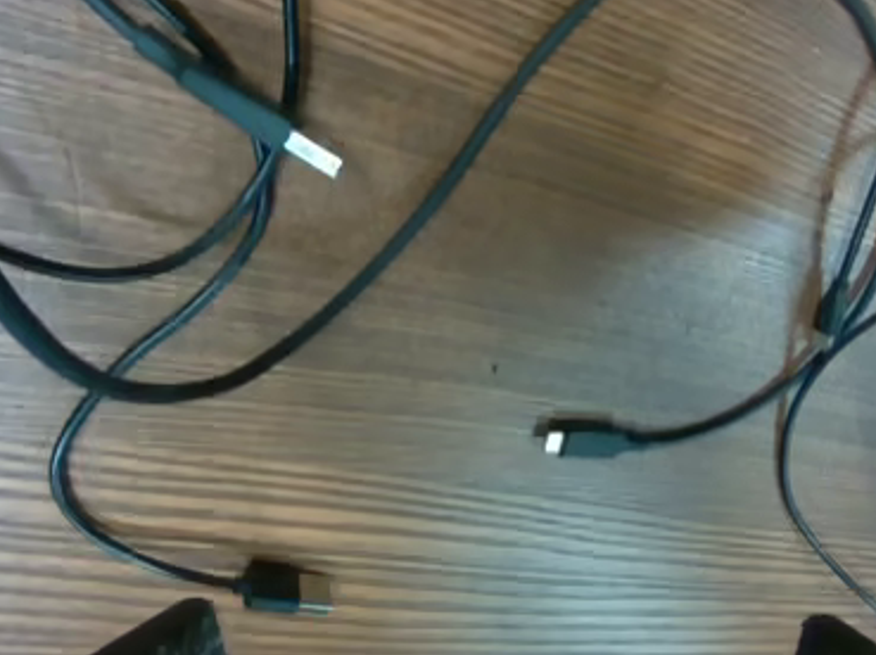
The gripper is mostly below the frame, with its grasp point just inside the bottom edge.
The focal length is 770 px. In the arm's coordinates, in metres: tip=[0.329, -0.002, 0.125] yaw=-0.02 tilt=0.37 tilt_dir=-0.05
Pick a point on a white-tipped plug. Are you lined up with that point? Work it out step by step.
White-tipped plug: at (309, 157)
Where the gripper would land: (332, 277)
Offset right in the image: about -0.003 m
Offset up in the image: about 0.034 m
Image right, in the arm's axes = (cos(yaw), sin(yaw)) = (cos(-0.02), sin(-0.02)) = (1.000, -0.020)
Image up, in the arm's axes = (-sin(yaw), cos(yaw)) = (0.020, 1.000)
Move = offset right * image right + offset up * image up = -0.003 * (1.000, -0.020) + 0.034 * (0.020, 1.000) = (-0.002, 0.034) m
New position = tip + move = (0.329, -0.002) + (-0.002, 0.034) = (0.327, 0.032) m
Length of the move = sqrt((-0.002)^2 + 0.034^2) = 0.034 m
Lined up (within 0.02 m)? 0.034 >= 0.02, so no
